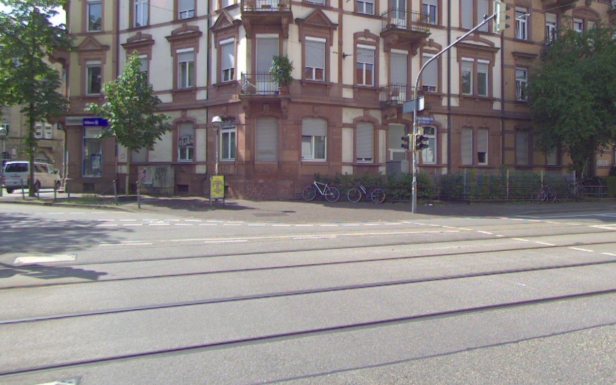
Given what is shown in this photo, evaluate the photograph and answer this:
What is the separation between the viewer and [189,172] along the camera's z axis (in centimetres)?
2527

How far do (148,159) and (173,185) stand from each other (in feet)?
7.76

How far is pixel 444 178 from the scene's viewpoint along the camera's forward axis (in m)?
23.5

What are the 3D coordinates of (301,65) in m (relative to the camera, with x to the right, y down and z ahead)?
(-0.29, -5.82, 22.80)

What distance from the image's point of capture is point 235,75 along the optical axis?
75.2 ft

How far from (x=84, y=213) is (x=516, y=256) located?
531 inches

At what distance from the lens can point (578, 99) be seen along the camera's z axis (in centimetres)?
2282

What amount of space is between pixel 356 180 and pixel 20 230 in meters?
14.1

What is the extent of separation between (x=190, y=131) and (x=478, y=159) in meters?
16.2

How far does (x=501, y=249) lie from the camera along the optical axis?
907cm

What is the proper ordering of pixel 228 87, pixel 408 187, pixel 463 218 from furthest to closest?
pixel 228 87, pixel 408 187, pixel 463 218

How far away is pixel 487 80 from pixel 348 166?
1026cm

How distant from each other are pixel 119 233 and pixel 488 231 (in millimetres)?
8533

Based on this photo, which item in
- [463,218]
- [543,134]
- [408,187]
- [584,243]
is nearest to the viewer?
[584,243]

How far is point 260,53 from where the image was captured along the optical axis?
74.2 ft

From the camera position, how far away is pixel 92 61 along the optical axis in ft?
91.4

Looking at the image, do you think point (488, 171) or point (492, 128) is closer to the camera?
point (488, 171)

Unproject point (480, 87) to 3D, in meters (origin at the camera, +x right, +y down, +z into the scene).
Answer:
(9.97, -5.88, 27.79)

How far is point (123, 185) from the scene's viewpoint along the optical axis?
2213 cm

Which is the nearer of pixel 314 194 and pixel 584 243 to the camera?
pixel 584 243

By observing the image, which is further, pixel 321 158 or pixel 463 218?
pixel 321 158

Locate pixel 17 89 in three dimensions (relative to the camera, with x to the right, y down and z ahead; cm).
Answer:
(-1420, -486, 2334)

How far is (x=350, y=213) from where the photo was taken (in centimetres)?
1699
